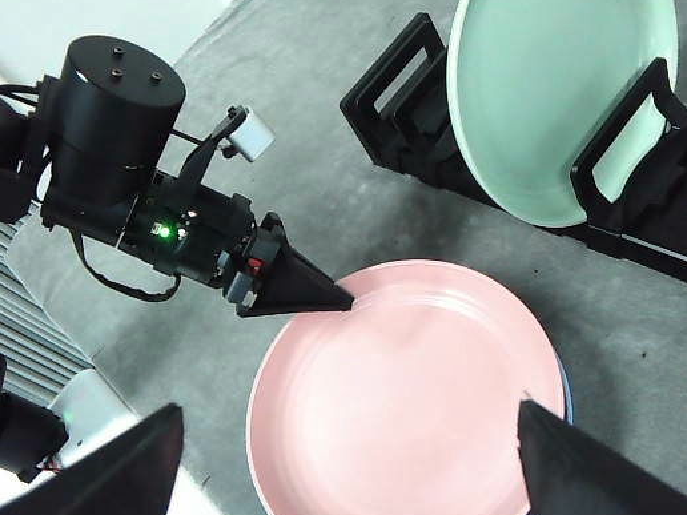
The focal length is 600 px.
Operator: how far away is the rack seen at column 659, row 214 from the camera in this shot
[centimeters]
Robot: Roughly 40.9 centimetres from the viewpoint.
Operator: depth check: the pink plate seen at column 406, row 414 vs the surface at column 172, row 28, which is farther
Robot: I think the surface at column 172, row 28.
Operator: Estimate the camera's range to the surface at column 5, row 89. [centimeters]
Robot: Depth: 35.4 centimetres.
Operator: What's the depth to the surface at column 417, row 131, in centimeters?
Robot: Approximately 52.0 centimetres.
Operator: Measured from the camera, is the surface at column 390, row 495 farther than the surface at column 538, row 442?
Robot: Yes
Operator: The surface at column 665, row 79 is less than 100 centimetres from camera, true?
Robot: Yes
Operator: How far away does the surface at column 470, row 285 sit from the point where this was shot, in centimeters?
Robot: That's 41.5 centimetres.
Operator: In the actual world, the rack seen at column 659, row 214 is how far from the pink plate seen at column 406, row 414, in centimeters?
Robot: That's roughly 21.9 centimetres.
